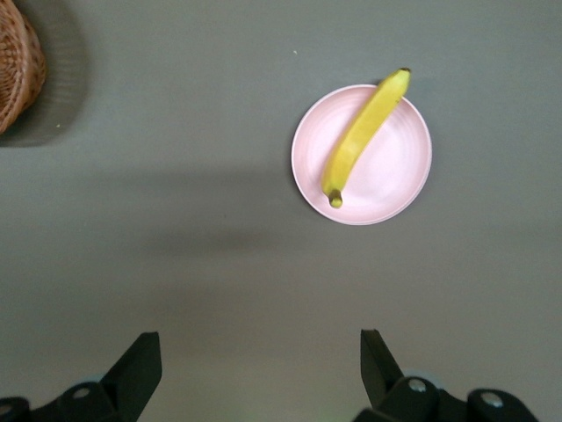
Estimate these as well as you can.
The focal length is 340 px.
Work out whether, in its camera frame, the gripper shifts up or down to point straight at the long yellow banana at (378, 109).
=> Nudge it up.
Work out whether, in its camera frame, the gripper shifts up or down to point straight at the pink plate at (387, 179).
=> Nudge it up.
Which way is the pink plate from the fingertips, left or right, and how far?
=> Maybe 16.9 cm right.
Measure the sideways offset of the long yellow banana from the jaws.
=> 13.3 cm right.
